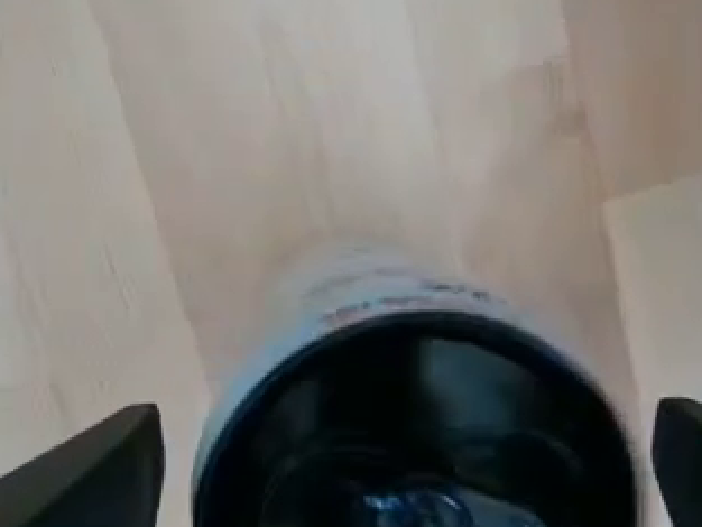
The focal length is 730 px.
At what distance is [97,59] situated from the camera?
0.743 ft

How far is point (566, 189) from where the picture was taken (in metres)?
0.241

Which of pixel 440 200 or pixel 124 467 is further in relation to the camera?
pixel 440 200

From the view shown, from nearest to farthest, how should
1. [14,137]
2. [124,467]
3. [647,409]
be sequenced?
[124,467]
[14,137]
[647,409]

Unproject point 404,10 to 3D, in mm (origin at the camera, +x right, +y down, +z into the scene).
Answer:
(16, -78, 232)

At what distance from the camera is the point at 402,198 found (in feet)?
0.778

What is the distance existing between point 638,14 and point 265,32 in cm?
11.7

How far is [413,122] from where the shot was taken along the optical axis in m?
0.235

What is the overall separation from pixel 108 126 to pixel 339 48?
0.076 meters

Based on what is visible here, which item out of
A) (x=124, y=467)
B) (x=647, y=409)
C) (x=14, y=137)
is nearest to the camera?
(x=124, y=467)

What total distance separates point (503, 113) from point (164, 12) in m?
0.109

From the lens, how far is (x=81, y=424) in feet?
0.773

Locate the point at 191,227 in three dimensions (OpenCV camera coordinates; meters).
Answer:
(-0.051, -0.011, 0.233)

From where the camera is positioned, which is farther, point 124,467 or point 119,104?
point 119,104

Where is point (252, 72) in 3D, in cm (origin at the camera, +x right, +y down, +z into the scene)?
(-3.1, -5.9, 23.0)

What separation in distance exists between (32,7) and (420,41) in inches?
4.66

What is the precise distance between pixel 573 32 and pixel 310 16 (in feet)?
0.270

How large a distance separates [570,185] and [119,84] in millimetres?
146

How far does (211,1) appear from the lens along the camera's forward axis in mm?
228

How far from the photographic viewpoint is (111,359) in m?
0.235

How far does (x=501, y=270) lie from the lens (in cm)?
24.1

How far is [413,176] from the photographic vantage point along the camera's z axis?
23.7cm

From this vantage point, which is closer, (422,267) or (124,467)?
(124,467)
